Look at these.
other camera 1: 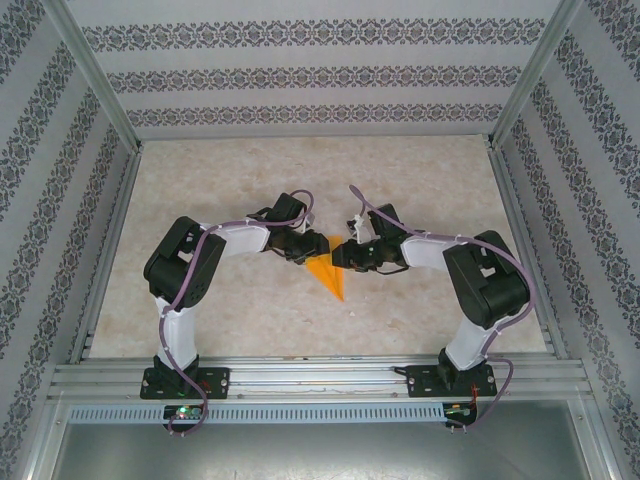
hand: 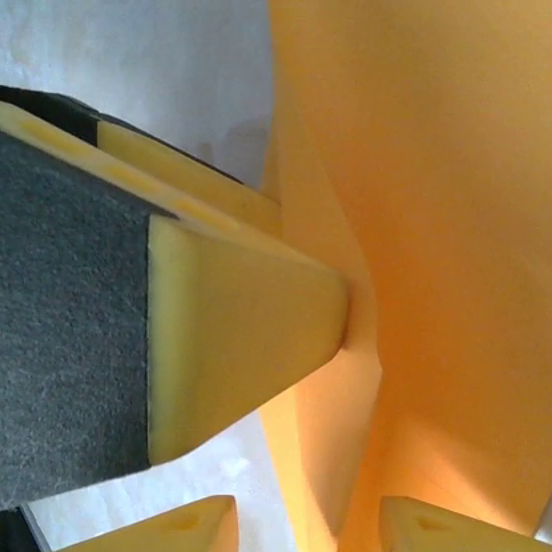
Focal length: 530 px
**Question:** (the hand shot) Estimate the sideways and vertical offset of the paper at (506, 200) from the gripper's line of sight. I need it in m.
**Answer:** Move the gripper 0.035 m right and 0.052 m up.

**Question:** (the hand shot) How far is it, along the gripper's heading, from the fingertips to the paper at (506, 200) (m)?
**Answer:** I'd say 0.025 m.

